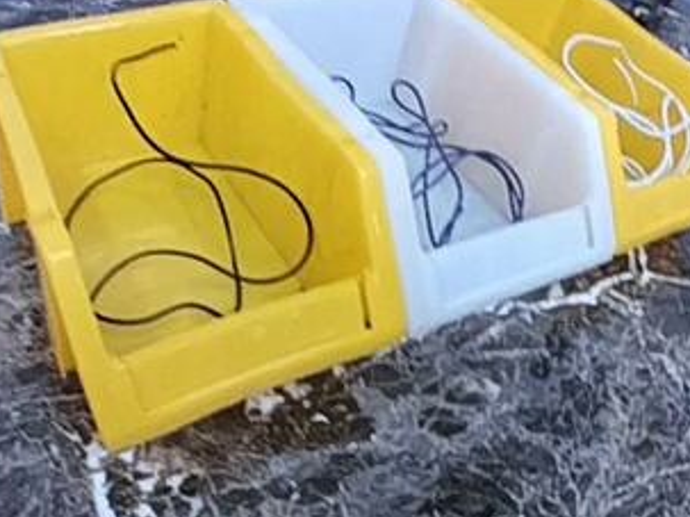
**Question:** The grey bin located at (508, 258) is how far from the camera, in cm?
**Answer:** 31.7

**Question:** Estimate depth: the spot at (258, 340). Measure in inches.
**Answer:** 10.4

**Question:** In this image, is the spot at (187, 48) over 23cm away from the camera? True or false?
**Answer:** true

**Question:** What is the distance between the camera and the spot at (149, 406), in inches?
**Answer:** 9.6

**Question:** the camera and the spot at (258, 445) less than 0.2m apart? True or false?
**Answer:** false

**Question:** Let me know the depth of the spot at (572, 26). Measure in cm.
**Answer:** 47.1

